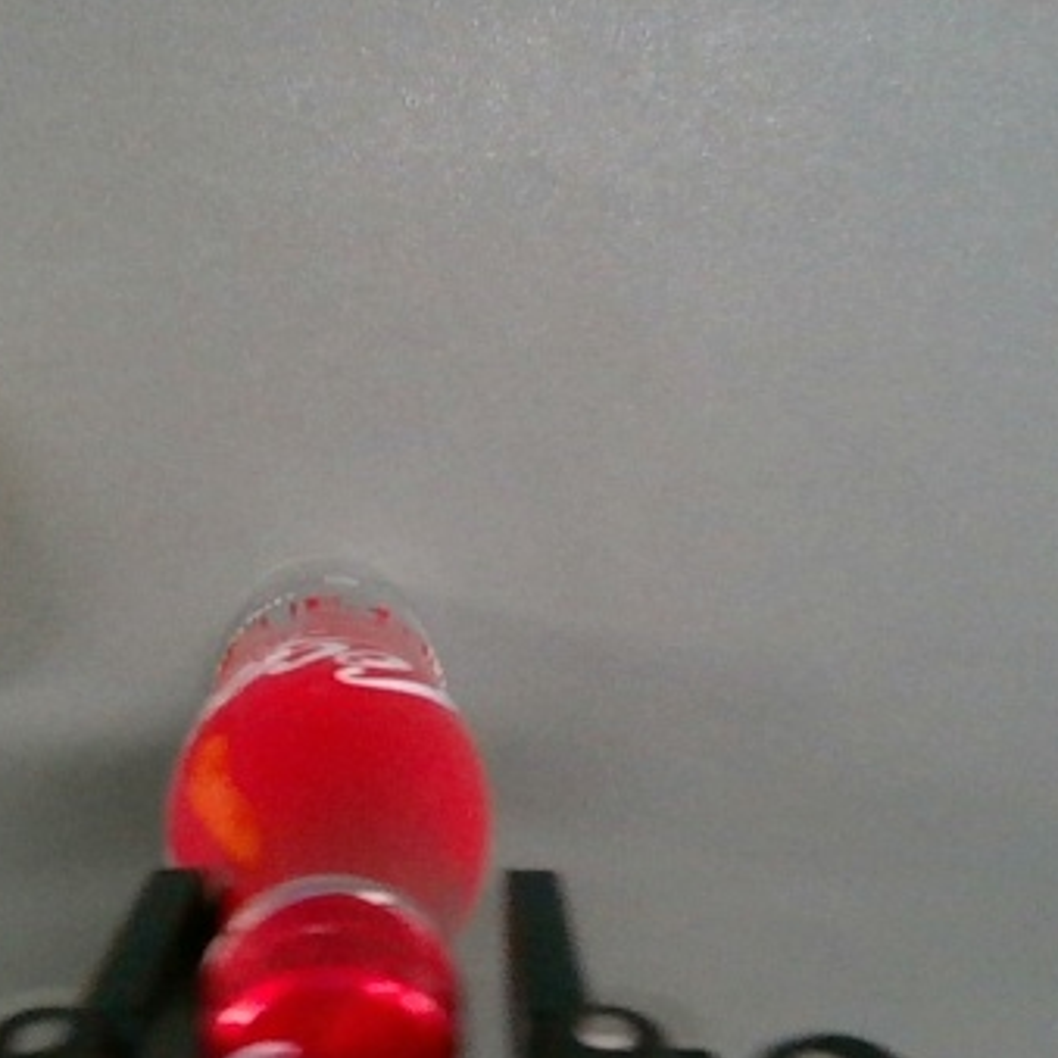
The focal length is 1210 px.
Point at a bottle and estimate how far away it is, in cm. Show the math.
Location: (329, 803)
Endpoints: (213, 887), (479, 887)
Span in pixels = 479 − 213 = 266 px
True span ≈ 3.4 cm
Depth = focal length × true span ÷ span in pixels = 1210 × 3.4 ÷ 266 = 15.5 cm
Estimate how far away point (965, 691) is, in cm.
30.8
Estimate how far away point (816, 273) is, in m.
0.296
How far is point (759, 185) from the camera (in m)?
0.294
